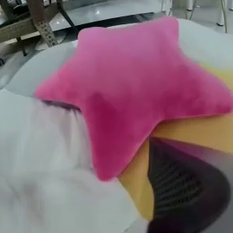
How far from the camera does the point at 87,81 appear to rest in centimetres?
20.4

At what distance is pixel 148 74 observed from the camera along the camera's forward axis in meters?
0.193

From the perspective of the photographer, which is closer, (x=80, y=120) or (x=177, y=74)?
(x=177, y=74)

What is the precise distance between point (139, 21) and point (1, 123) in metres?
1.376

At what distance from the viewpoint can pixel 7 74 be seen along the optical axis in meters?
0.732

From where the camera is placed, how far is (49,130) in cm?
26.5

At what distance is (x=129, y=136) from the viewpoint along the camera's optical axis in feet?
0.660

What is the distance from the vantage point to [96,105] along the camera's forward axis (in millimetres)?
203

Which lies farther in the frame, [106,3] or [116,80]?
[106,3]

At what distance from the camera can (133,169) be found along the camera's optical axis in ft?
0.732

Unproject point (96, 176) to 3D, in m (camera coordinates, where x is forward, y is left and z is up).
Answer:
(0.233, 0.029, -0.104)

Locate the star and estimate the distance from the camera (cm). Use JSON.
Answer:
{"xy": [130, 87], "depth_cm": 19.0}

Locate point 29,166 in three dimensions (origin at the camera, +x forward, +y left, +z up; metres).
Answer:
(0.220, 0.154, -0.107)

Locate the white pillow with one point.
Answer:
[42, 200]

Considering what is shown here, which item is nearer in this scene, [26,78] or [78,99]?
[78,99]

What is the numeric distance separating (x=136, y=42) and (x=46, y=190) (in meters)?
0.303

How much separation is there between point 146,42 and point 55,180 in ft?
0.956

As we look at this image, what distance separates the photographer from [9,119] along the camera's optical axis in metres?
0.248

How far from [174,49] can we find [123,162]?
201mm
